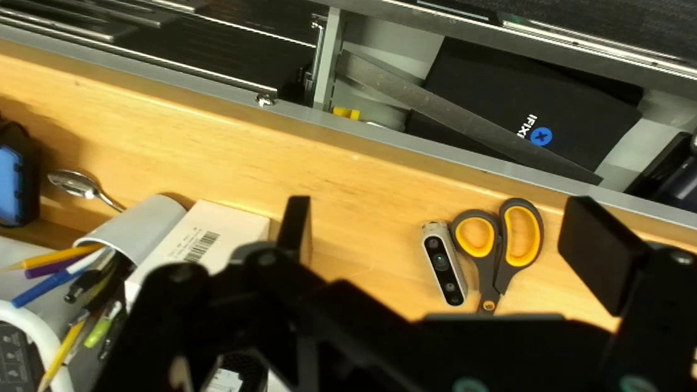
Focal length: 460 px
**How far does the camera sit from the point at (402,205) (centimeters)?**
44.4 centimeters, roughly.

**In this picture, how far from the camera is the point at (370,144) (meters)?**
Maybe 0.453 meters.

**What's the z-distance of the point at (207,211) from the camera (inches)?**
Somewhere near 19.0 inches.

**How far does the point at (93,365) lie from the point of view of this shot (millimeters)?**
It's roughly 474 millimeters from the lens.

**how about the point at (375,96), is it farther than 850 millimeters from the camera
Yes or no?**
No

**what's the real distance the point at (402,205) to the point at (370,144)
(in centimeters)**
Close to 6.7 centimeters.

